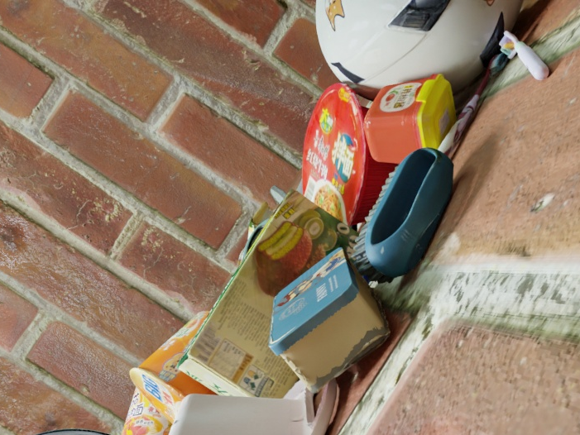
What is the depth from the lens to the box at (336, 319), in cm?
65.5
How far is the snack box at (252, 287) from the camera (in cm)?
83.6
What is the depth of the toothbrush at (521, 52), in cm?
71.4
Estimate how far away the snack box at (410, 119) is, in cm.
82.2
